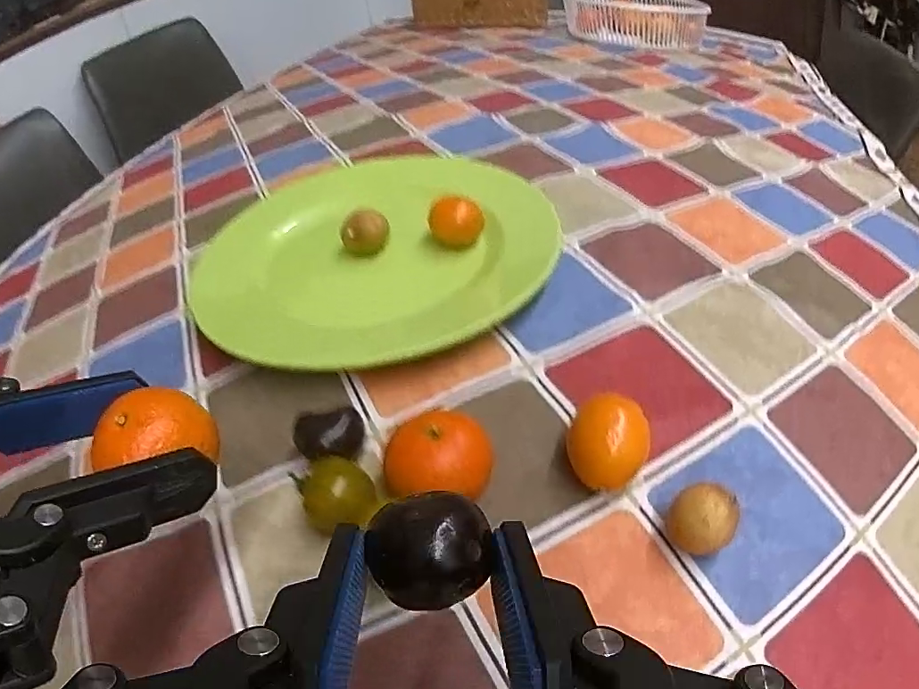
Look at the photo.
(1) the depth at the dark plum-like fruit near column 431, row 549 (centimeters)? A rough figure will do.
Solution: roughly 11 centimeters
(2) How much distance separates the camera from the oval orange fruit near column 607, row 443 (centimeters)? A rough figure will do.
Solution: roughly 19 centimeters
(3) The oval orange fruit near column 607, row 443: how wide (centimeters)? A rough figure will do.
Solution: roughly 4 centimeters
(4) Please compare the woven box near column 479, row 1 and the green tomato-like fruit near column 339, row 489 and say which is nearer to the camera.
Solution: the green tomato-like fruit
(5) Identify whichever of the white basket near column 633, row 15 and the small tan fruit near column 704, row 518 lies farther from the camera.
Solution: the white basket
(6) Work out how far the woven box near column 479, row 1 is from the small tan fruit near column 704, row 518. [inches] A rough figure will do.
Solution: roughly 40 inches
